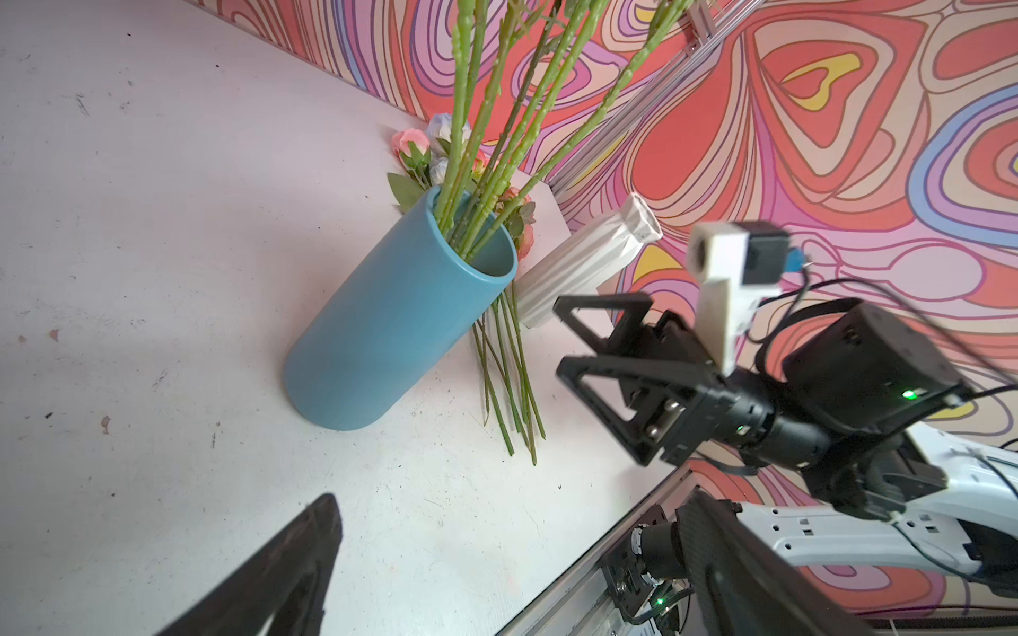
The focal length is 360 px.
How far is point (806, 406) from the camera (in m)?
0.242
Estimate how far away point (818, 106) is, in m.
0.632
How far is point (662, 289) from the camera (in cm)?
79.8
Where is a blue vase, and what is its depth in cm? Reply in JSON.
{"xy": [411, 299], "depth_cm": 20.7}
